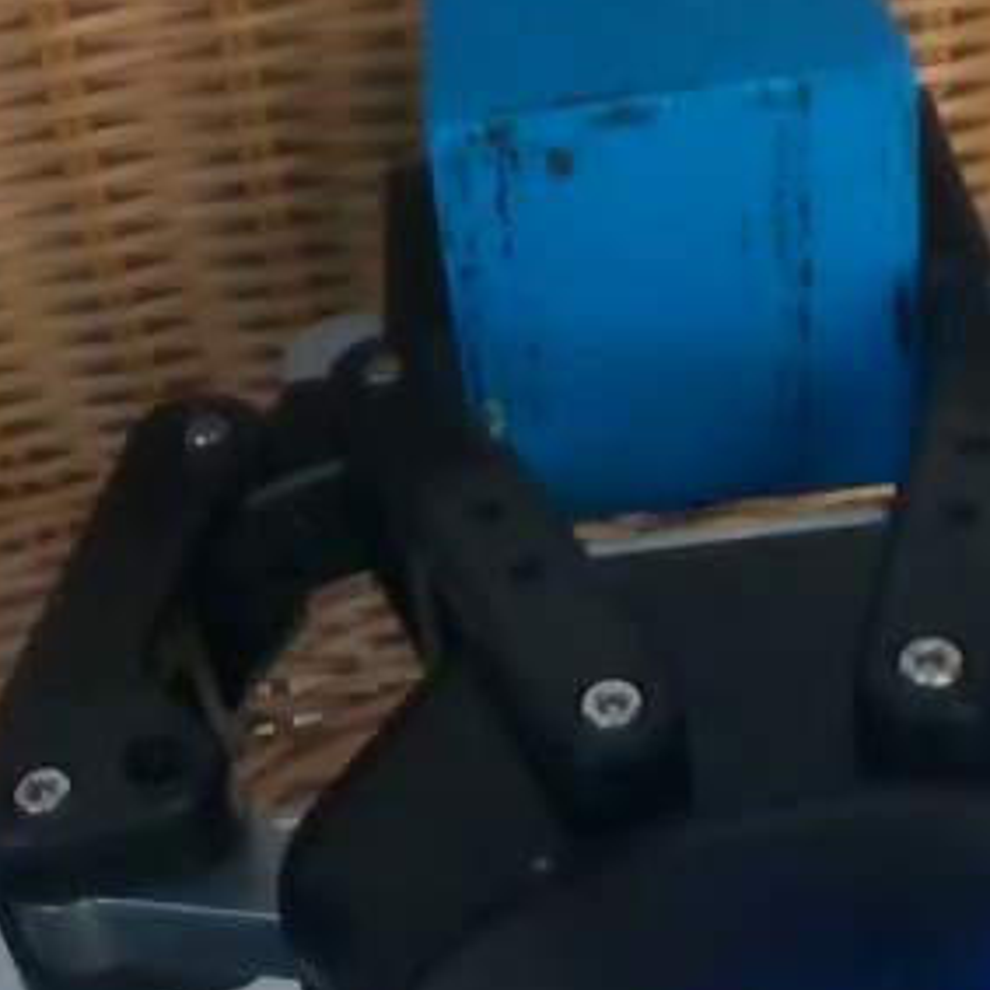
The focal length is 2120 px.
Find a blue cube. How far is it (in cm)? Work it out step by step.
Pixel: (673, 113)
Edge pixels: (444, 248), (919, 184)
Size in the image = sqrt((919 - 444)^2 + (248 - 184)^2) = 479 px
Real size ≈ 4.2 cm
Distance from the camera = focal length * real size / size in the image = 2120 * 4.2 / 479 = 18.6 cm
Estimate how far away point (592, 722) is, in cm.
13.6
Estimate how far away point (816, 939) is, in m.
0.115
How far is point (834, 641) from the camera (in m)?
0.147
